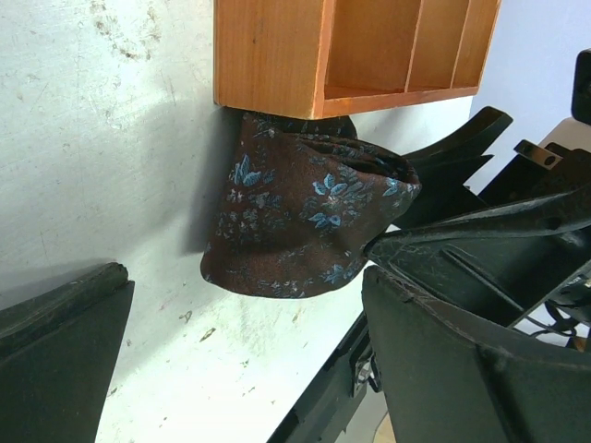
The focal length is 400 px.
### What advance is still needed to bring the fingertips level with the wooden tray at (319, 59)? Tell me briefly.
4.6 centimetres.

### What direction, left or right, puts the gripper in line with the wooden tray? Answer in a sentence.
For the wooden tray, it's right.

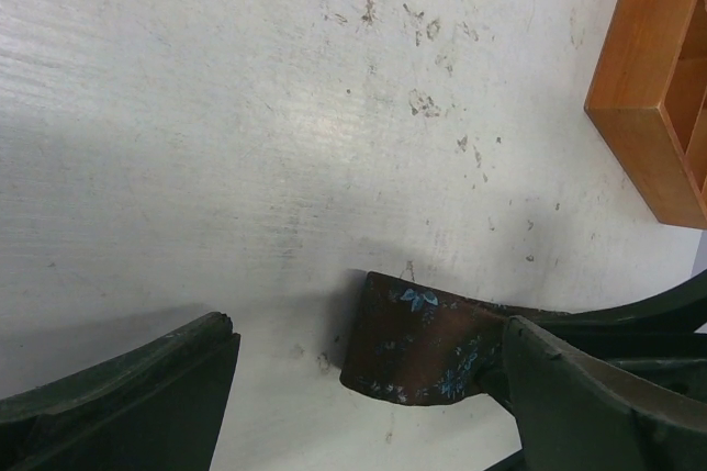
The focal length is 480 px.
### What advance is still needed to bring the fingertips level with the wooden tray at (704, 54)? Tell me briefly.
27.7 centimetres.

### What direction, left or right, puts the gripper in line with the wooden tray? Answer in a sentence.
For the wooden tray, it's right.

